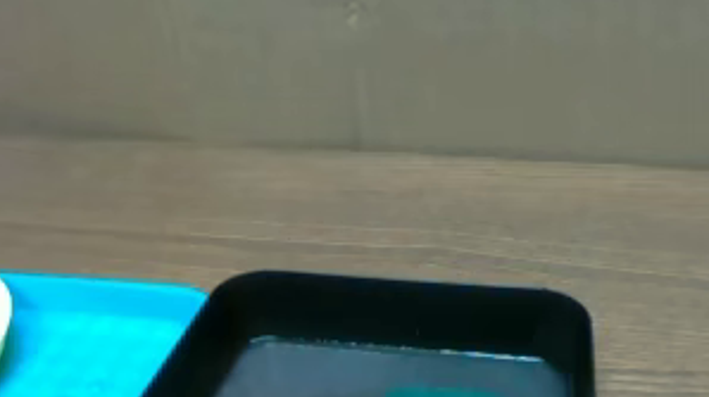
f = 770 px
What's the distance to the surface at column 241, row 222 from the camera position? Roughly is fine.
about 0.55 m
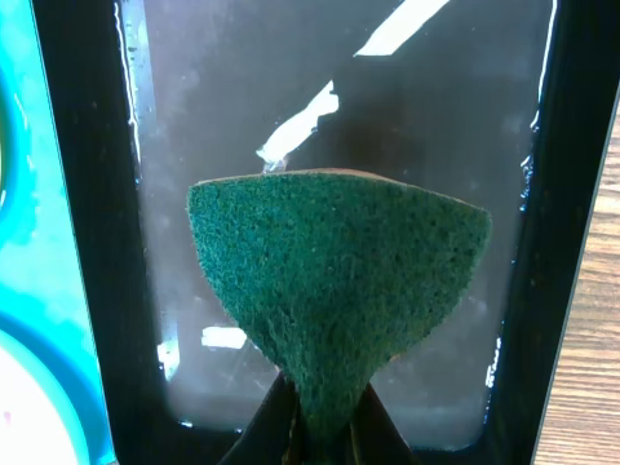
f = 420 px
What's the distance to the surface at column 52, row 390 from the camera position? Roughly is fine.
about 0.22 m
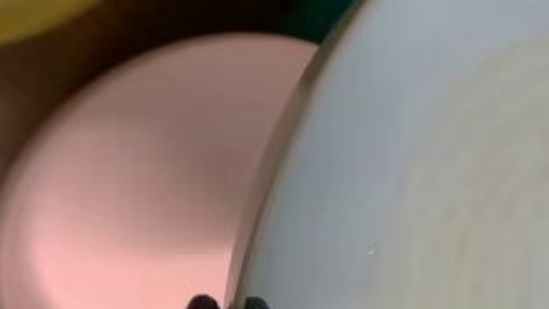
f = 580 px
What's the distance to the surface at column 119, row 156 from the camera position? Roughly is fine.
about 0.24 m
